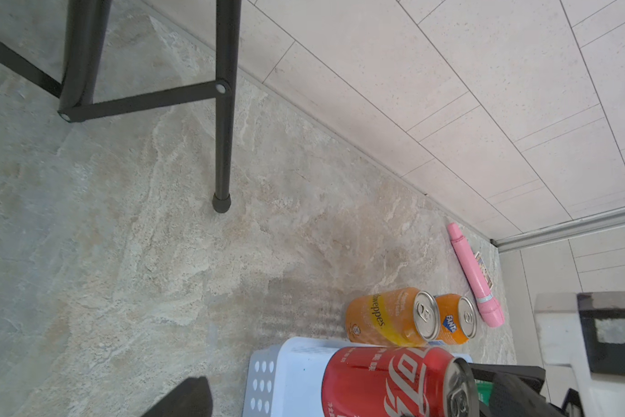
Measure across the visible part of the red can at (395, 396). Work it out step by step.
Physical span: about 12.5 cm
Edge pixels: (321, 396), (476, 397)
Span in the image = sqrt((476 - 321)^2 + (397 - 396)^2) = 155 px
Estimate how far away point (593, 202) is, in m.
0.710
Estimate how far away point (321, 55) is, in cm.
41.1
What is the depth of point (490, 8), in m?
0.353
